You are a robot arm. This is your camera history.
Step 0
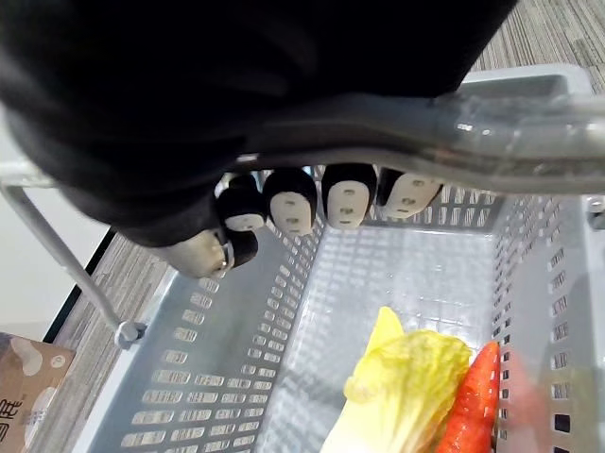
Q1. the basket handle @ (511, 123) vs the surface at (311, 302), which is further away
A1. The surface at (311, 302).

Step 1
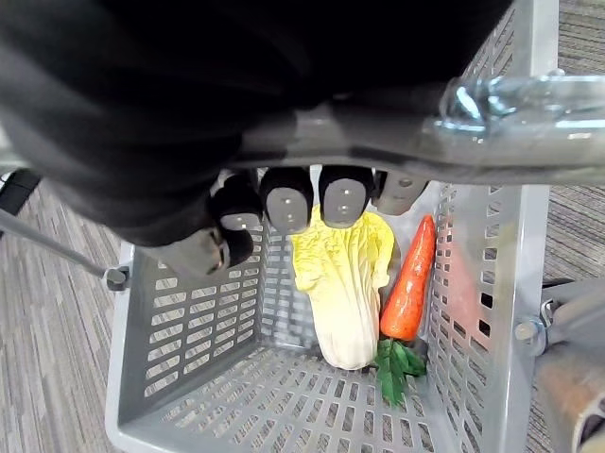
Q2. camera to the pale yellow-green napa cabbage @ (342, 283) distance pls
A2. 12.2 inches.

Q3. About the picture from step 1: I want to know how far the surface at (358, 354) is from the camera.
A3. 11.7 inches.

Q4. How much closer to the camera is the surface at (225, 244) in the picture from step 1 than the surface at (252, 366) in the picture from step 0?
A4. 7.7 inches.

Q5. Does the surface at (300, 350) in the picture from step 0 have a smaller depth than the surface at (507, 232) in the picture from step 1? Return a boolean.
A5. False

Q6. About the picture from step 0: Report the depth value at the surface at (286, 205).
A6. 3.5 inches.

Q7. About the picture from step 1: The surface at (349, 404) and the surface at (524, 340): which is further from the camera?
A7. The surface at (349, 404).

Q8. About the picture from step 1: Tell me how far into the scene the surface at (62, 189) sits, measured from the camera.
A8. 2.2 inches.

